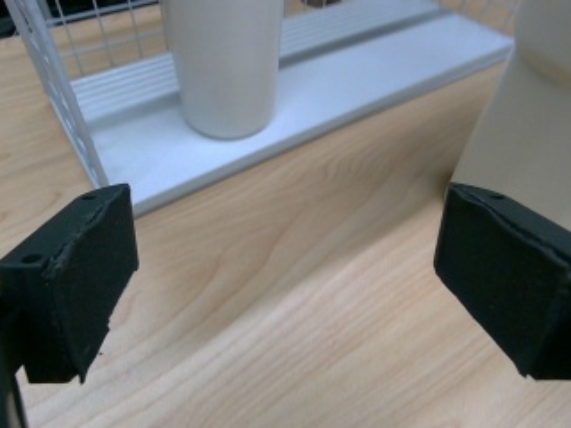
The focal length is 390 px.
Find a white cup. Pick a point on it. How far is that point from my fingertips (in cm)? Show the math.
Where the fingertips would meet: at (295, 221), depth ≈ 11.2 cm
White cup: at (222, 31), depth ≈ 20.5 cm
Ahead = object depth − fingertip depth = 20.5 − 11.2 = 9.3 cm
Right of the fingertips ≈ -3.0 cm
Down from the fingertips ≈ -9.9 cm
Total distance = √(ahead² + right² + down²) = √(9.3² + (-3.0)² + (-9.9)²) = 13.9 cm
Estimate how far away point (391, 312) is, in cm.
20.3
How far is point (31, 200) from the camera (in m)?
0.247
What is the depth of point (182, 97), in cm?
25.6
